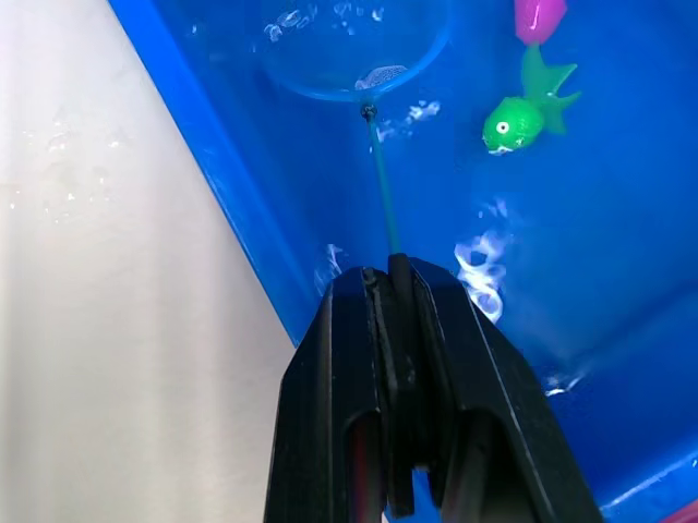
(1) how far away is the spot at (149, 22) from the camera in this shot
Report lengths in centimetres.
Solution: Roughly 11.8 cm.
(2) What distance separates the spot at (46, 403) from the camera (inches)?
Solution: It's about 7.3 in away.
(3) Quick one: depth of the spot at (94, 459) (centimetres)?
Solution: Maybe 18.0 cm.
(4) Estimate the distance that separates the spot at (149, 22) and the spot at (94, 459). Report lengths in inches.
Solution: Best guess: 6.8 in.
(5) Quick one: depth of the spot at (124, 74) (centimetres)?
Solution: 20.9 cm.
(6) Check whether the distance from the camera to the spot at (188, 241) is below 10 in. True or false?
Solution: True
